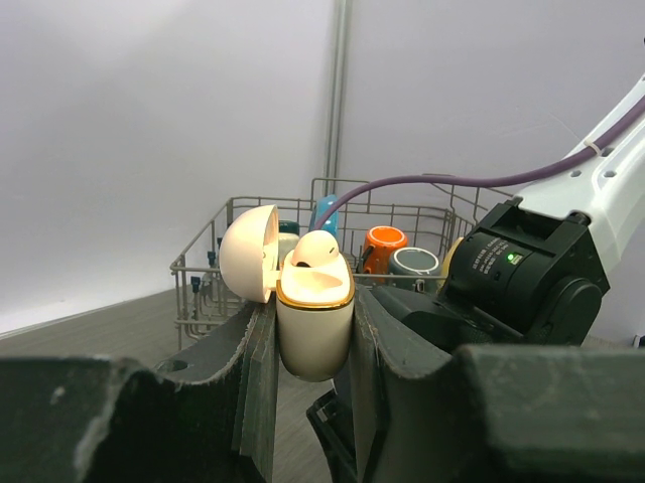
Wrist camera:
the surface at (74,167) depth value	619 mm
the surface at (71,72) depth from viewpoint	583 mm
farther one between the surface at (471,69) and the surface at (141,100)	the surface at (471,69)
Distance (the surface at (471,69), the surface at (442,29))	108 mm
